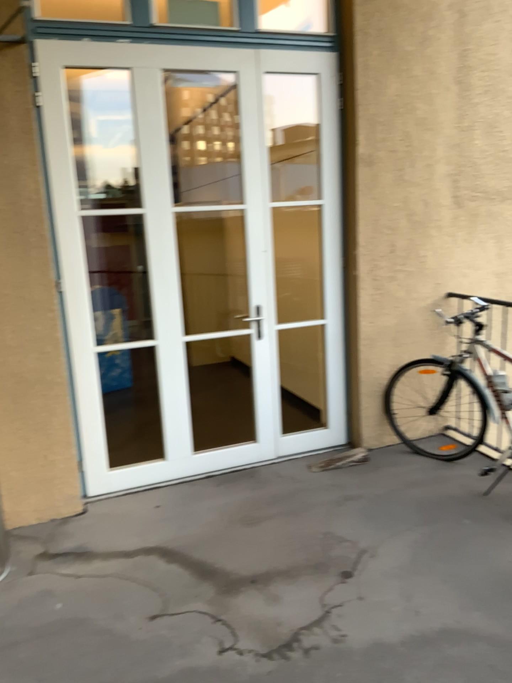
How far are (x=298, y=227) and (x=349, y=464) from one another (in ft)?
6.89

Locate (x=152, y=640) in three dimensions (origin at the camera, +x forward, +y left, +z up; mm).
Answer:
(2244, 403, -1201)

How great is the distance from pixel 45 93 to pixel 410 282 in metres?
2.50

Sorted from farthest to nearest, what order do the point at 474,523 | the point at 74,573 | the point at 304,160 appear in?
1. the point at 304,160
2. the point at 474,523
3. the point at 74,573

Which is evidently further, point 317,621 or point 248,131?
point 248,131

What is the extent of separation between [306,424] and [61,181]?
2.57 metres

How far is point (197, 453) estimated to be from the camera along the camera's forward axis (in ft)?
12.3

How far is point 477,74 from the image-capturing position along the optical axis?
376 cm

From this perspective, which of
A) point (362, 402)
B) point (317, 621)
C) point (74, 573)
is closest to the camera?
point (317, 621)

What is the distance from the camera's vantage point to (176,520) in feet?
10.3

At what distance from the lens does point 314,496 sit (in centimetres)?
333

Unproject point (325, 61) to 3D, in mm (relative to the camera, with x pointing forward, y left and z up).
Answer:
(3500, -431, 1667)

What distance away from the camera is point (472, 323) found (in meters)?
3.65

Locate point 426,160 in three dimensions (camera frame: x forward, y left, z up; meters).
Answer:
(3.75, -1.13, 1.14)

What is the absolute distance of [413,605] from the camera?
2.35m

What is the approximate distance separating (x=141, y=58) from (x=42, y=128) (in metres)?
0.67

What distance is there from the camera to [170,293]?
3.44 metres

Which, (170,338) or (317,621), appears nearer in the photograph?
(317,621)

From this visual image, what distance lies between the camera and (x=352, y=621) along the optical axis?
2281 millimetres

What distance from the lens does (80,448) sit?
334 centimetres

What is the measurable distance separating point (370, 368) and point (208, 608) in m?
1.99

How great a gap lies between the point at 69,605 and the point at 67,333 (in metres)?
1.38

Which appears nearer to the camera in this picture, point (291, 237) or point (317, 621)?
point (317, 621)
